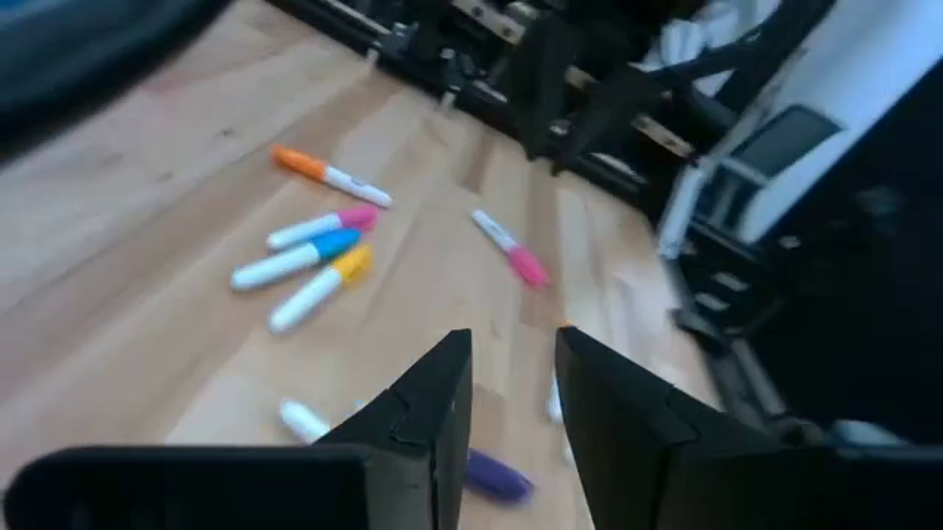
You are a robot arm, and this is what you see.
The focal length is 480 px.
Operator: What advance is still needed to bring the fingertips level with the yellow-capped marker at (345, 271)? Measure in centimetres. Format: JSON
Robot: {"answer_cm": 15.4}
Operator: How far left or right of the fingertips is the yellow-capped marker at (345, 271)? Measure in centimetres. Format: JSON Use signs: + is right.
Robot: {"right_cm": -8.3}
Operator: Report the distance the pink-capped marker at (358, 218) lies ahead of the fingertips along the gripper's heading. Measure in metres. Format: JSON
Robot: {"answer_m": 0.212}
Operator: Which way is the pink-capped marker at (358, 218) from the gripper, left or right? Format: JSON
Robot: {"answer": "left"}
